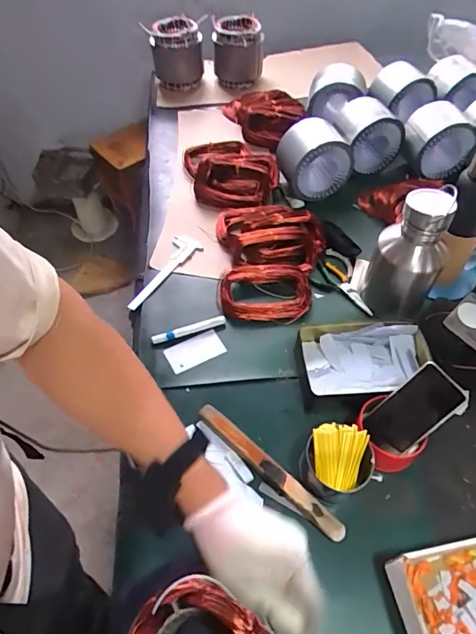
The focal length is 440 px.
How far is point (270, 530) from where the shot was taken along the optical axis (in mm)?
393

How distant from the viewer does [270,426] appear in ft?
2.510

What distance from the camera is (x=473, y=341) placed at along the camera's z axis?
79.9 centimetres

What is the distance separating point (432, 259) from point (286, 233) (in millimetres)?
312

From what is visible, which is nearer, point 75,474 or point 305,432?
point 305,432

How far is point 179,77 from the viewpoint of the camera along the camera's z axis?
1.419 metres

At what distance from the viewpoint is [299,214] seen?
99.9cm

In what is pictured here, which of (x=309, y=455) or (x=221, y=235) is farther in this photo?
(x=221, y=235)

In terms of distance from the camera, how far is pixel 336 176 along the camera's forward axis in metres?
1.020

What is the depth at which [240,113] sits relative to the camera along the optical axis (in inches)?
51.90

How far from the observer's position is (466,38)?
123.7 centimetres

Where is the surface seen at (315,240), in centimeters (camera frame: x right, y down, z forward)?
(16.7, -16.4, 94.5)

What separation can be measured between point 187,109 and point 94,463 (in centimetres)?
117.1

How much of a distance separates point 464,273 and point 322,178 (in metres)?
0.381

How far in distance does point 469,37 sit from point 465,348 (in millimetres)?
990

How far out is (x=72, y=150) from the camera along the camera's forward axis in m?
2.069

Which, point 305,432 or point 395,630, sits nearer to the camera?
point 395,630

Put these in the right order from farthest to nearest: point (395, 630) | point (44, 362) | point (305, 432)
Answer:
point (305, 432) > point (395, 630) > point (44, 362)

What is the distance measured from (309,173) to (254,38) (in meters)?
0.609

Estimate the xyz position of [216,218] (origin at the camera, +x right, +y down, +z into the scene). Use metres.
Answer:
(-0.050, -0.231, 1.032)

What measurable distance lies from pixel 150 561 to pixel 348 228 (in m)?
0.765

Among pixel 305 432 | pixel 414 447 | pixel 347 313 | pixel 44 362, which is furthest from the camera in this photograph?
pixel 347 313

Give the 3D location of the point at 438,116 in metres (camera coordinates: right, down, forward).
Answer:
(0.494, -0.492, 1.079)
